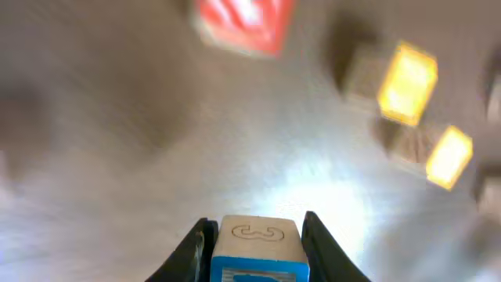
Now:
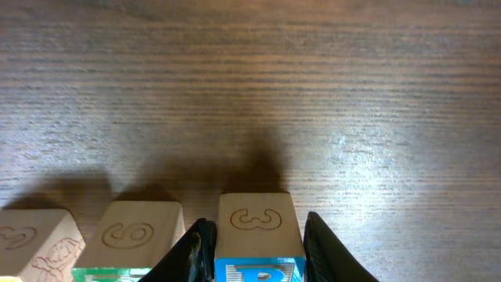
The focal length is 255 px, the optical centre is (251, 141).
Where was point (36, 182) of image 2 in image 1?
out of view
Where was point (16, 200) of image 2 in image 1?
out of view
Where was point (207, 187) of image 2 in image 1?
out of view
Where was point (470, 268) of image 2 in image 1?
out of view
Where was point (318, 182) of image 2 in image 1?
out of view
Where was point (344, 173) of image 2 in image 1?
out of view
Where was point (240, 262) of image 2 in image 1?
moved
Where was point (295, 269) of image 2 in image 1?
on the gripper
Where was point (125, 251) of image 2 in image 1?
out of view
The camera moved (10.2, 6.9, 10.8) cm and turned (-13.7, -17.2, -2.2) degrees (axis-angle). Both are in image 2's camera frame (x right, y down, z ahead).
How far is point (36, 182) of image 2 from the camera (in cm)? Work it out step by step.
In image 1: out of view, so can't triangulate
Estimated depth: about 10.1 cm
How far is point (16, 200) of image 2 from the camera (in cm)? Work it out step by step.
In image 1: out of view, so can't triangulate
Estimated depth: about 10.6 cm
